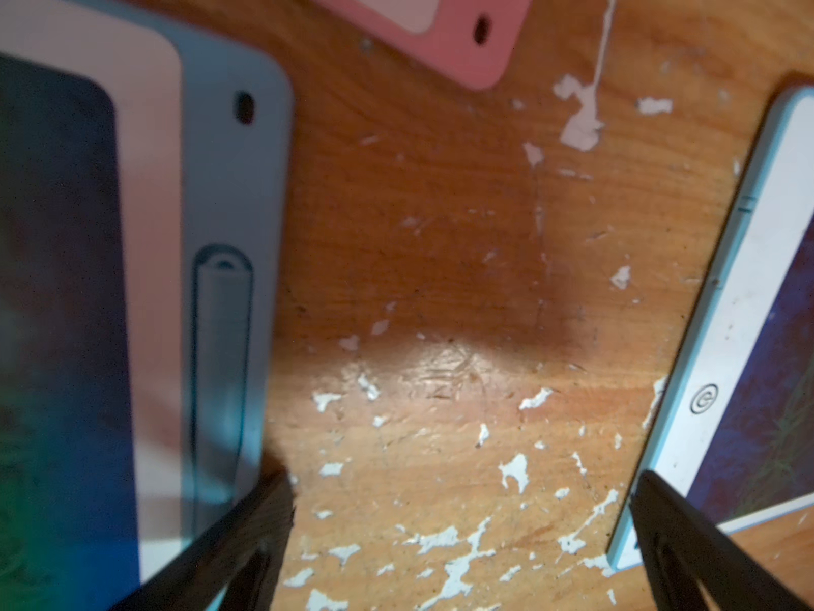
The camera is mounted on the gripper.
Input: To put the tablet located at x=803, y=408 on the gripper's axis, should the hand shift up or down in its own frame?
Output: down
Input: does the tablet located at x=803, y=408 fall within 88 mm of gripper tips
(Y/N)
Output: N
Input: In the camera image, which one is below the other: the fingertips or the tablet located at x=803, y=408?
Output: the fingertips
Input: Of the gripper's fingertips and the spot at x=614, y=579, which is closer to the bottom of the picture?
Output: the spot at x=614, y=579
